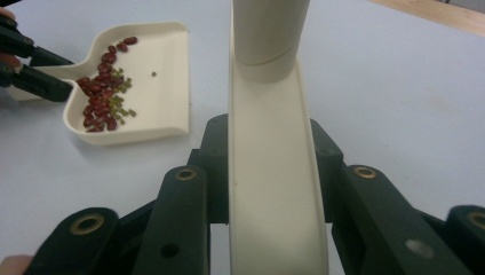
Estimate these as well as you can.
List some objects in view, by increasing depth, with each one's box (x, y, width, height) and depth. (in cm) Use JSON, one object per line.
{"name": "red kidney bean", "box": [105, 116, 12, 15], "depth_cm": 22.8}
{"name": "red kidney bean", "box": [94, 116, 12, 10], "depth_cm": 22.8}
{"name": "red kidney bean", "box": [84, 113, 11, 14], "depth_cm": 23.0}
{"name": "red kidney bean", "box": [94, 107, 16, 10], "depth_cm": 23.4}
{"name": "red kidney bean", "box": [89, 84, 13, 10], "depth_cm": 25.1}
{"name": "red kidney bean", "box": [95, 72, 17, 12], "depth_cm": 26.6}
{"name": "red kidney bean", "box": [97, 62, 15, 11], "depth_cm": 27.6}
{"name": "red kidney bean", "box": [122, 37, 15, 8], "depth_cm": 30.5}

